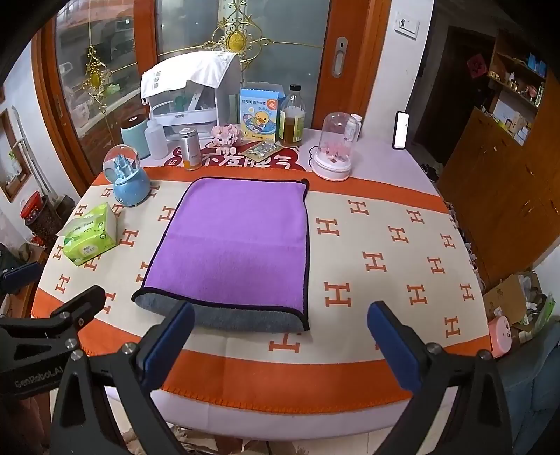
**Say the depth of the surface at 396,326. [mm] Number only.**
83

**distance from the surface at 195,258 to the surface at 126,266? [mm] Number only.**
154

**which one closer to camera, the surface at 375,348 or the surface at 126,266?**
surface at 375,348

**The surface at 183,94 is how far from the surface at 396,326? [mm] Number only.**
744

